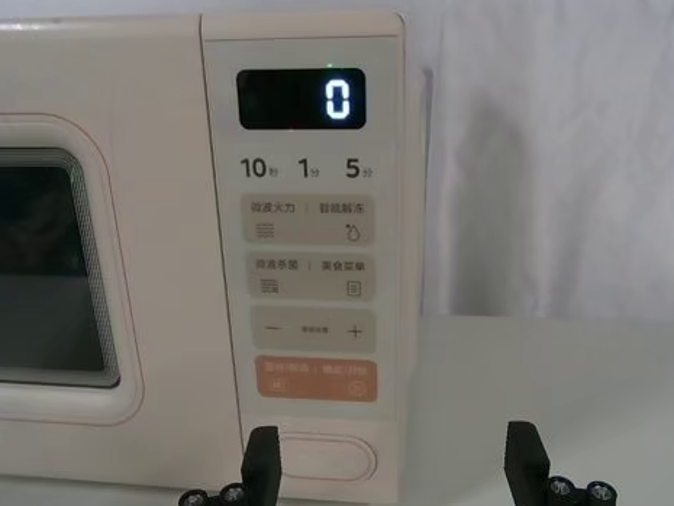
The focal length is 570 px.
1. Range to the point at (165,445)? Use a full sentence.
The point at (165,445) appears at a camera distance of 30.6 centimeters.
2. Let me know the depth of the button @ (316,458). Use a full sentence.
The range from the camera to the button @ (316,458) is 29.2 centimeters.
3. Which one is farther, camera-wise: the point at (597,418) or the point at (329,373)? Use a full sentence.
Of the point at (597,418) and the point at (329,373), the camera is farther from the point at (597,418).
4. Depth comparison between the point at (490,34) and the point at (532,418): which is farther? Use a full sentence.
Of the point at (490,34) and the point at (532,418), the more remote from the camera is the point at (490,34).
5. Looking at this photo, what's the depth of the point at (668,411)? Use a full sentence.
In camera coordinates, the point at (668,411) has a depth of 38.2 centimeters.
6. Tell me how far into the scene the point at (387,248) sits, measured from the camera. Use a full sentence.
Judging by eye, the point at (387,248) is 24.8 centimeters from the camera.
